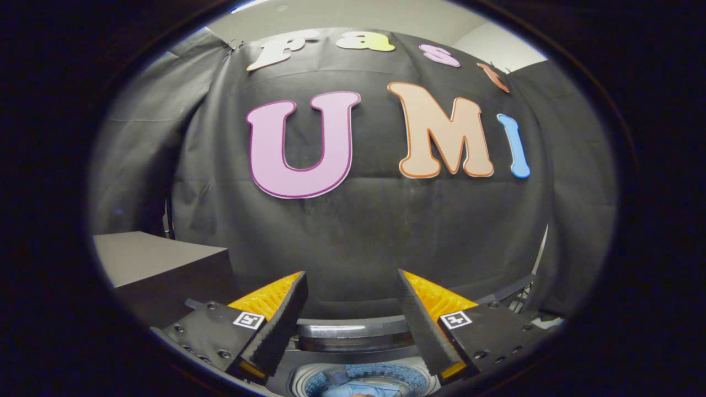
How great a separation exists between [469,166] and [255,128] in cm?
60.8

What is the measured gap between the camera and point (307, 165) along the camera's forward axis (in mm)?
414

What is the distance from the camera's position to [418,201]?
0.42 m

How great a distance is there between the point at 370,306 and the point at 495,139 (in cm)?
72.8

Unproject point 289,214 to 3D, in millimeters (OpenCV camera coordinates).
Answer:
(-166, 25, 425)

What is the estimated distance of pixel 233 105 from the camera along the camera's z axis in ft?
1.29

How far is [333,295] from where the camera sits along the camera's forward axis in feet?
1.44

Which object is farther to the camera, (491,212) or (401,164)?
(491,212)

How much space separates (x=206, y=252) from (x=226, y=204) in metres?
0.29

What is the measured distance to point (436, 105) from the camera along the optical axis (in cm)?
39.0

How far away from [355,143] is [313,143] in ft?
0.34

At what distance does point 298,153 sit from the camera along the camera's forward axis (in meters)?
0.41

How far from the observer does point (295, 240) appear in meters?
0.43

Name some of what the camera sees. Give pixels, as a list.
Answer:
- grey box (149,259)
- bluish clothes (358,389)
- washing machine lid (353,331)

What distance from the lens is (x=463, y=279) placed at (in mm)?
449

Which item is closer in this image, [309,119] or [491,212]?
[309,119]

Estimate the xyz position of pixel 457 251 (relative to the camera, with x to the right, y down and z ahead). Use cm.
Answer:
(28.5, 14.7, 44.2)

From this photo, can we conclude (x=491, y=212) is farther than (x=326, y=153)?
Yes
